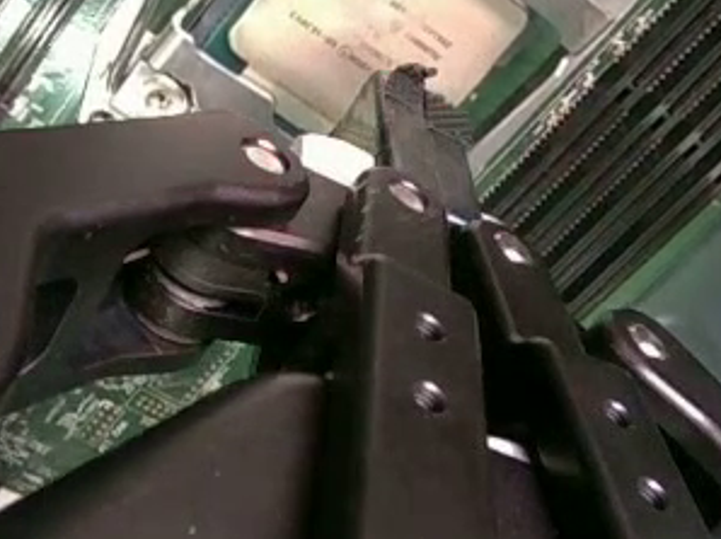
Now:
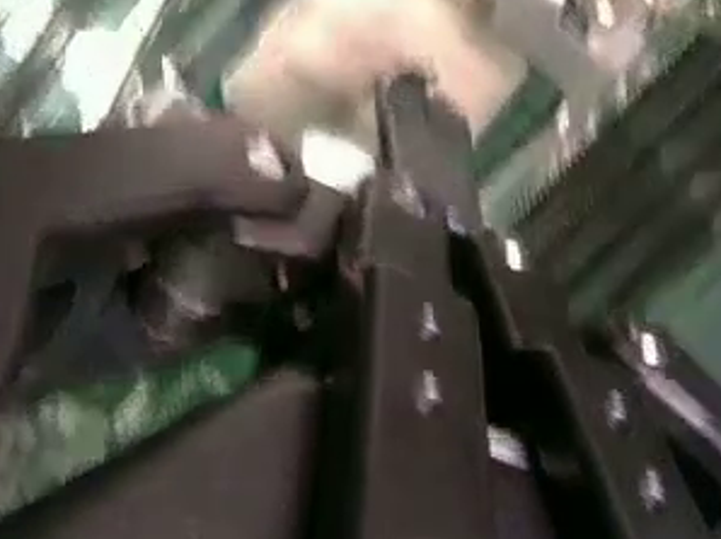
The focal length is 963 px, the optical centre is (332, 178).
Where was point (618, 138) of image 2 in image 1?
[615, 89]
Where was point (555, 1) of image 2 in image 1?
out of view
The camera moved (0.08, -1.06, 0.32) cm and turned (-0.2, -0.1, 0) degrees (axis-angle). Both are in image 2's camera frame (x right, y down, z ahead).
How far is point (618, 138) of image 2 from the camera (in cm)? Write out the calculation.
Same point in image 1: (615, 89)
Lens distortion: small
Corrected for the turn = (615, 89) rotated by (0.2, 0.1, 0) degrees = (617, 86)
Shift in y = 86 - 138 = -52 px
Pixels from centre = 86 - 178 = -92 px
Depth = (focal length * move down - pixels from centre * move ahead) / shift = (963 * (-1.06) - (-92) * 0.32) / (-52) = (-1020.78 - (-29.44)) / (-52) = -991.34 / (-52) = 19.1 cm
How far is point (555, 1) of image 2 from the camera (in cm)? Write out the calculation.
Same point in image 1: out of view, so can't triangulate
Depth by eye: about 16.3 cm
